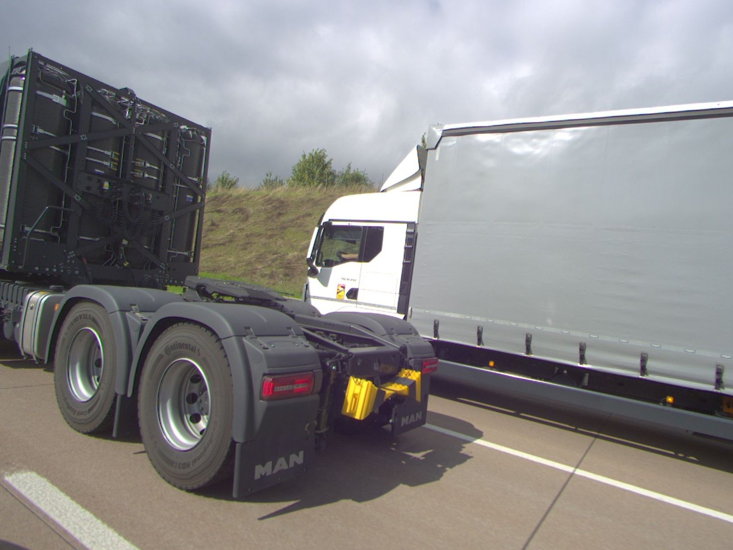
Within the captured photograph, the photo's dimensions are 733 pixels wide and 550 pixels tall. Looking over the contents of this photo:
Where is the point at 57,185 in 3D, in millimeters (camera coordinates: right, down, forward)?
(-2959, -823, 4585)

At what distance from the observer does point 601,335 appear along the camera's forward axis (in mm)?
5089

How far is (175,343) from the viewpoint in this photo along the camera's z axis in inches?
124

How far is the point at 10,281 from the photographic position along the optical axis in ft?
16.6

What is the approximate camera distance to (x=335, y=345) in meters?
2.38

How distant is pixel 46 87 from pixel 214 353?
379cm

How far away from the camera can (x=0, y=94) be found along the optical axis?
5431 millimetres

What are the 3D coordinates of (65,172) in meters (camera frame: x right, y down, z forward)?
(-2.83, -0.93, 4.50)

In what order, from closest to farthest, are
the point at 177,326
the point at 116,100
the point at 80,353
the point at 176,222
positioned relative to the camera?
the point at 177,326 → the point at 80,353 → the point at 116,100 → the point at 176,222

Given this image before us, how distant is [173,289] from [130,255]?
0.64 m

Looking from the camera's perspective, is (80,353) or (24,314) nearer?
(80,353)

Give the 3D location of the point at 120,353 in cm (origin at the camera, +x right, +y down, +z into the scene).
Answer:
(-188, 58, 360)

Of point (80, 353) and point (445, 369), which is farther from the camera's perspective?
point (80, 353)

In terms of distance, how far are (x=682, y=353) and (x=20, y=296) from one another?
274 inches

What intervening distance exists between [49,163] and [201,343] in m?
2.95

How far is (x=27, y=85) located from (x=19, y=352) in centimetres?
274

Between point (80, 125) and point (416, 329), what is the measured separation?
3.80m

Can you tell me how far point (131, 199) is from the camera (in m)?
5.14

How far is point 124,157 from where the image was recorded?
5008 millimetres

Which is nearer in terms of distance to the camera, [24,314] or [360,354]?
[360,354]

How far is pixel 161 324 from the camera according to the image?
129 inches

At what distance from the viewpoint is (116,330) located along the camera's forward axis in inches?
144

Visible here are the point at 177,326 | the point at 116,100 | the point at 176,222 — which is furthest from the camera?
the point at 176,222
